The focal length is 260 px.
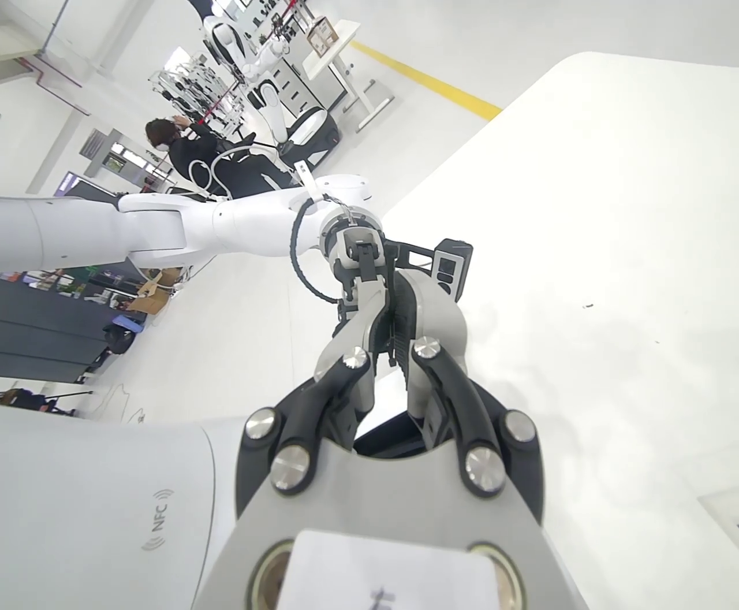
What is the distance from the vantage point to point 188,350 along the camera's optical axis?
105.22 inches

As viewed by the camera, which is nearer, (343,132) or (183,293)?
(343,132)

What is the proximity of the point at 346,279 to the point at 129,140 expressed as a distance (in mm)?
6476

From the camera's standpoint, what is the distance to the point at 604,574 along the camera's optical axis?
10.10 inches

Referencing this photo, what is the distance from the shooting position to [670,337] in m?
0.30

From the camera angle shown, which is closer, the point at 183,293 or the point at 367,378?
the point at 367,378

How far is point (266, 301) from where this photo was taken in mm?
2200

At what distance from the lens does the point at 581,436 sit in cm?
30.9

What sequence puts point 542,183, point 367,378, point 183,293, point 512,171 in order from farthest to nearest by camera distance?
point 183,293 > point 512,171 > point 542,183 > point 367,378

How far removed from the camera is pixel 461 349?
9.8cm

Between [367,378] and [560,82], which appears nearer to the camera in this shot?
[367,378]

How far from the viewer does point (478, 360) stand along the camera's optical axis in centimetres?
41.1

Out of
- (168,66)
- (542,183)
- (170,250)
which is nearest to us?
(170,250)

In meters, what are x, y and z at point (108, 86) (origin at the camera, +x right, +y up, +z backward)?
(-4.723, 3.310, -4.255)

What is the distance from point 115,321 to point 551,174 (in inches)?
209.67

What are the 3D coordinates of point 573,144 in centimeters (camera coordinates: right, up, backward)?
(33.7, 26.1, -47.8)

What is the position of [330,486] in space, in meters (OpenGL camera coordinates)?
(-0.014, -0.044, -0.057)

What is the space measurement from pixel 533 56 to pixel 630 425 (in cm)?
223.0

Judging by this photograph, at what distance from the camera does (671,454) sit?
26.6 cm

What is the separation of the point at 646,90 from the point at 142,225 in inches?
32.73

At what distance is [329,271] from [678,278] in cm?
177.6

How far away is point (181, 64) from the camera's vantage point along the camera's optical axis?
4.21 m

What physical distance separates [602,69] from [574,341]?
55.3cm
